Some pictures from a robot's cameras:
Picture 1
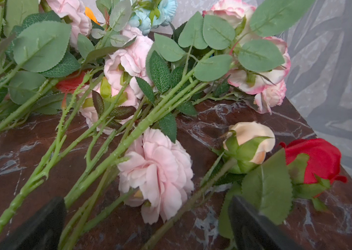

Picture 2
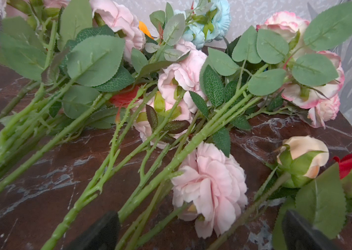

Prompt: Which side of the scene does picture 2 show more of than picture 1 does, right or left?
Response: left

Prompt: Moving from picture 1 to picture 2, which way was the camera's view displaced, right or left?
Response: left

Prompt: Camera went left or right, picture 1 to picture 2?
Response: left

